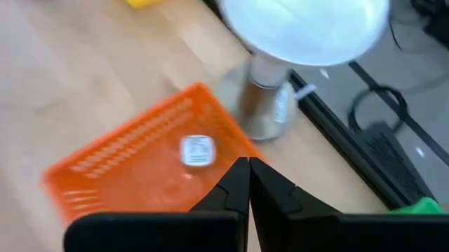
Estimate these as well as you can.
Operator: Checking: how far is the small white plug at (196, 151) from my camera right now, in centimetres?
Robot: I'd estimate 21.2 centimetres.
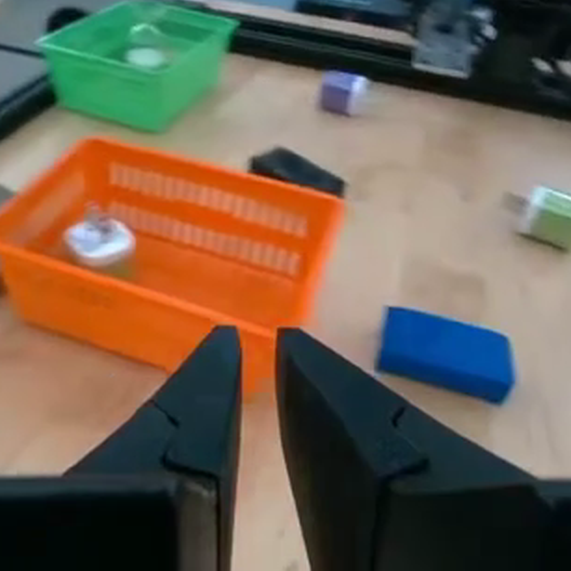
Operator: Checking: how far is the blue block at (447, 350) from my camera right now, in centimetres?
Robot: I'd estimate 28.9 centimetres.
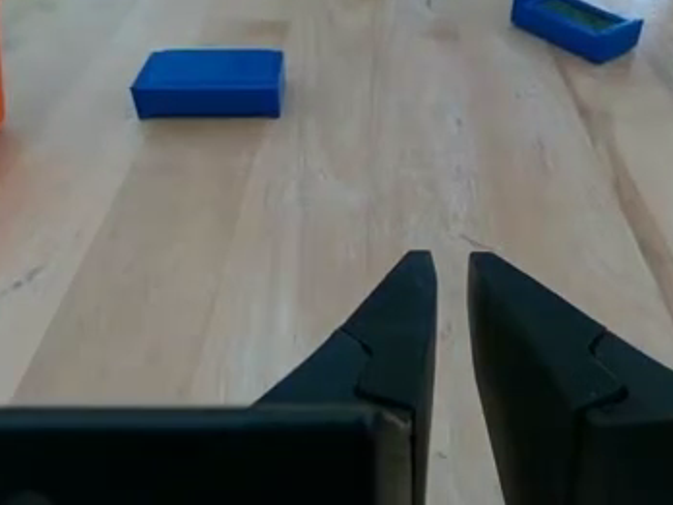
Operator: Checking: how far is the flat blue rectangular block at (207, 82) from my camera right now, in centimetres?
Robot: I'd estimate 26.5 centimetres.
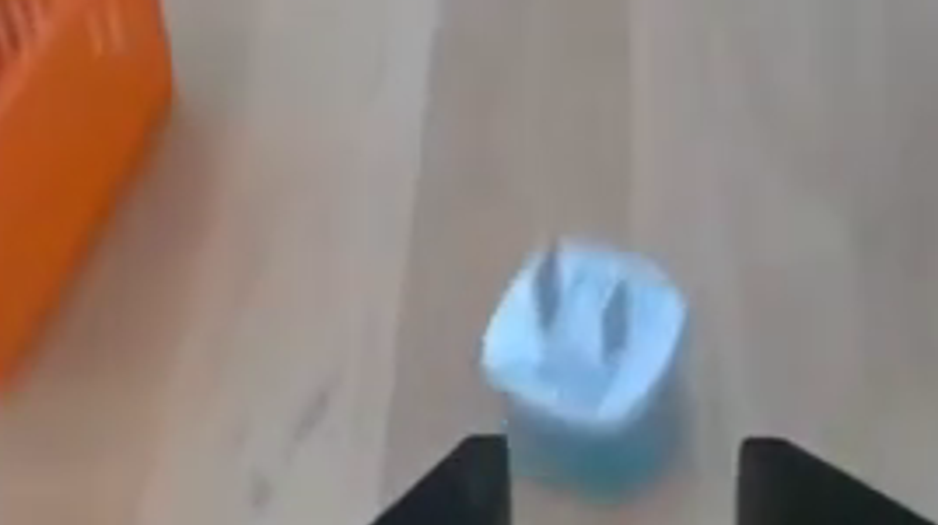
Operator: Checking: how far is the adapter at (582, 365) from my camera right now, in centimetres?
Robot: I'd estimate 18.2 centimetres.
